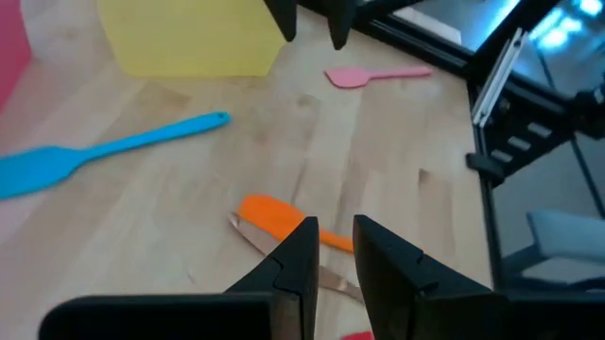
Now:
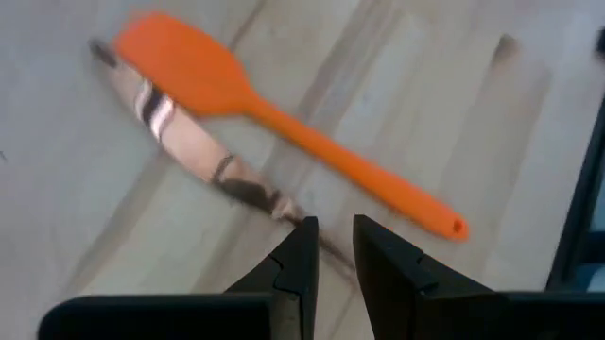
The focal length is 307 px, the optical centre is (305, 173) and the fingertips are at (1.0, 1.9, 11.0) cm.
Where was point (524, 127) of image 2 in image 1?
[447, 214]
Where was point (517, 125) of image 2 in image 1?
[443, 213]
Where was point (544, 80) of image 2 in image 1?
[448, 187]
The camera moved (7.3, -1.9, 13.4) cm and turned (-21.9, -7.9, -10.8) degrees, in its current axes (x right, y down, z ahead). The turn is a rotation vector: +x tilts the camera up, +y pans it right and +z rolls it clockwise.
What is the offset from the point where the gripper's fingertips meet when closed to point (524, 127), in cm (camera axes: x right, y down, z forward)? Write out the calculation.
Same point in image 1: (447, 214)
Lens distortion: small, but the point shifts too little to triangulate reliably
Depth by eye ≈ 19.8 cm
Right of the camera ≈ 14.3 cm
Down from the camera ≈ -3.0 cm
From the fingertips = (right, down, depth) - fingertips = (14.3, -3.0, 19.8) - (1.0, 1.9, 11.0) = (13.3, -4.9, 8.8) cm
Is that point where the fingertips would close? no
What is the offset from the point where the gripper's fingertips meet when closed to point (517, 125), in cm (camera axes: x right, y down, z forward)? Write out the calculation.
Same point in image 1: (443, 213)
Lens distortion: small, but the point shifts too little to triangulate reliably
Depth by eye ≈ 19.7 cm
Right of the camera ≈ 13.8 cm
Down from the camera ≈ -3.1 cm
From the fingertips = (right, down, depth) - fingertips = (13.8, -3.1, 19.7) - (1.0, 1.9, 11.0) = (12.8, -5.0, 8.7) cm
Is that point where the fingertips would close? no
